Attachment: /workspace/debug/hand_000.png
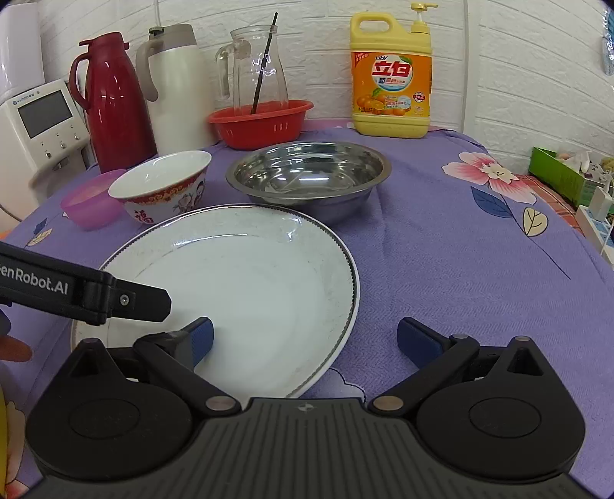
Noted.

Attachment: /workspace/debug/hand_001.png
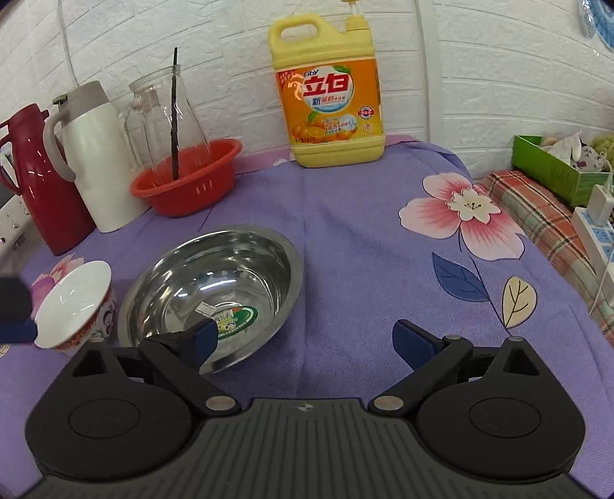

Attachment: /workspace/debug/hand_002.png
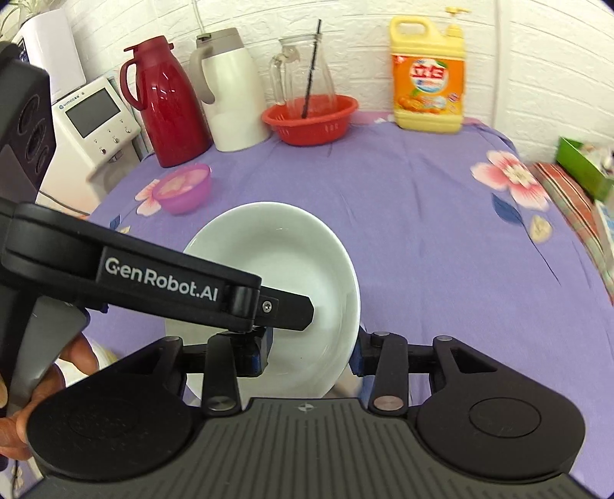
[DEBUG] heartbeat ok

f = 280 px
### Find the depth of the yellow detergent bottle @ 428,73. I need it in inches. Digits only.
16.3

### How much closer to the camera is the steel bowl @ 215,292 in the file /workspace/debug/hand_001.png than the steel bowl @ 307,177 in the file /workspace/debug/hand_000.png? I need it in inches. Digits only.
2.1

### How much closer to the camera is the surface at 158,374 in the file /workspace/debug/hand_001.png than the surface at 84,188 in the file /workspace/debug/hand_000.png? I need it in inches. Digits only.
9.2

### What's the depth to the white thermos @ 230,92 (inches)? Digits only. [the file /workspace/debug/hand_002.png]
18.5

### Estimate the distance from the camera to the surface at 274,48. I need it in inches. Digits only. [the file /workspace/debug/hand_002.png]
20.5

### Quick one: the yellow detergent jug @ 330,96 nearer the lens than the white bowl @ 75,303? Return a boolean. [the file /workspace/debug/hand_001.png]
false

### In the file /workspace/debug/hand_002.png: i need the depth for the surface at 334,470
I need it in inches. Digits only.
1.5

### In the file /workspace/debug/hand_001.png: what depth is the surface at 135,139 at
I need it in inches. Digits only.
13.2

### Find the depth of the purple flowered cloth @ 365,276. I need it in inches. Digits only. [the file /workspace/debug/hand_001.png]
9.1

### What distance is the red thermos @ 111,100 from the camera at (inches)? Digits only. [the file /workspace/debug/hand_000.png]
16.0

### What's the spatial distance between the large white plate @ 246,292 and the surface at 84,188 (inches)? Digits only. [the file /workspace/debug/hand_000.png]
12.4

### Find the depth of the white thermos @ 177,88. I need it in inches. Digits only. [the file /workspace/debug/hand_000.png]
15.8

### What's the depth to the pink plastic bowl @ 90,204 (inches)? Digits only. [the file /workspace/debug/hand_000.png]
9.8

